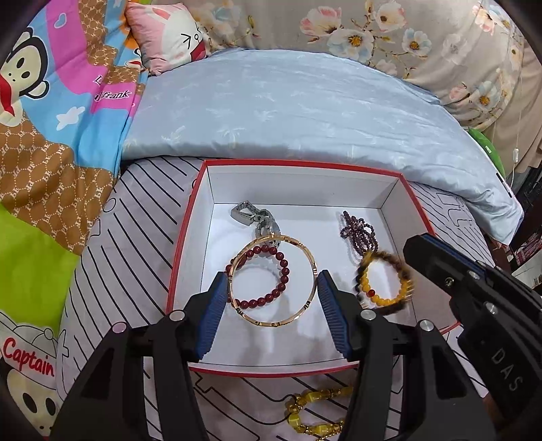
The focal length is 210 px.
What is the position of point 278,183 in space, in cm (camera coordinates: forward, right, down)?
(22.3, 0.8, -4.0)

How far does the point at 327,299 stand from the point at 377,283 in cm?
12.9

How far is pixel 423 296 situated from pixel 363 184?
0.475ft

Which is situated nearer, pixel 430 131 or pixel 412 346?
pixel 412 346

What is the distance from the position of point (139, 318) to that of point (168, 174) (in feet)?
0.640

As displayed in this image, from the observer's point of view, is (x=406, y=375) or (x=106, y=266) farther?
(x=106, y=266)

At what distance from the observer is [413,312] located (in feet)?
0.562

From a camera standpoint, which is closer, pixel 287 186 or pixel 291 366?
pixel 291 366

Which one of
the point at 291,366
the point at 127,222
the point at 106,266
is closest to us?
the point at 291,366

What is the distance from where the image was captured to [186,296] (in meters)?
0.140

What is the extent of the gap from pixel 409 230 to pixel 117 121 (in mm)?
474

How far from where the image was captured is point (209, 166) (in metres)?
0.200

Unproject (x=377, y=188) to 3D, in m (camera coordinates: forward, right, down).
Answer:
(0.230, 0.130, -0.039)

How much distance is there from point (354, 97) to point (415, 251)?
0.511m

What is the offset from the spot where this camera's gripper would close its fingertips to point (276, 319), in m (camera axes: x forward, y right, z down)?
(0.038, 0.005, 0.052)

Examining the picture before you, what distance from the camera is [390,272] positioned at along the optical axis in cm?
20.2

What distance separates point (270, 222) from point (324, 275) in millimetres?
115

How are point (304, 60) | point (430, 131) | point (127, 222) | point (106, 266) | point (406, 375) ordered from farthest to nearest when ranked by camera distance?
point (304, 60) > point (430, 131) > point (127, 222) > point (106, 266) > point (406, 375)

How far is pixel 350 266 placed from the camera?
206 mm

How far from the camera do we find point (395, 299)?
179 mm

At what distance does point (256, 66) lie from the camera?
54.7cm

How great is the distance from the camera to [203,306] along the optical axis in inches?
3.32

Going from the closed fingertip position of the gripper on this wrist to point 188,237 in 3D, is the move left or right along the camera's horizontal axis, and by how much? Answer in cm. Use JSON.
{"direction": "left", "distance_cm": 6.4}

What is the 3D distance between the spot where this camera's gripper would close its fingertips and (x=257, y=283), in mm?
64

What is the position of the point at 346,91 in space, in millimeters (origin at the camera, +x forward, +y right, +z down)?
(477, 212, -362)

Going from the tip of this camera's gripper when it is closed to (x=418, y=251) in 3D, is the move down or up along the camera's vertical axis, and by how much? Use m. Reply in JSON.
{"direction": "up", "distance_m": 0.017}

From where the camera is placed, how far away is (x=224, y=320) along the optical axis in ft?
0.540
